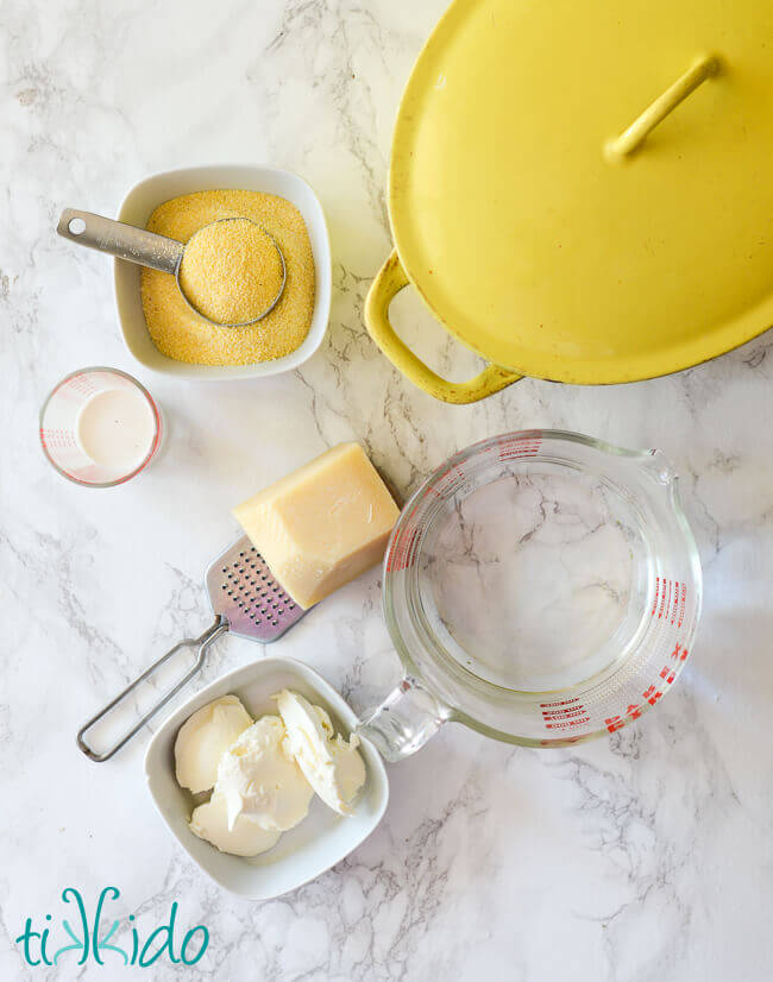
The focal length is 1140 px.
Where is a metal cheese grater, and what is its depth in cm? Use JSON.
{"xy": [232, 611], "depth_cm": 54.9}
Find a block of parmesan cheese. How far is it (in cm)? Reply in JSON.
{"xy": [321, 523], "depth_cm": 52.1}
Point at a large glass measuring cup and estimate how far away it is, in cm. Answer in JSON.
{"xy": [538, 592], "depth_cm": 54.0}
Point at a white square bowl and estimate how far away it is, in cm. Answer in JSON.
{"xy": [319, 820], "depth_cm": 54.7}
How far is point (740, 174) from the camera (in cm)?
40.5
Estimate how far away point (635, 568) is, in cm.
53.8
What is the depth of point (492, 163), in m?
0.419
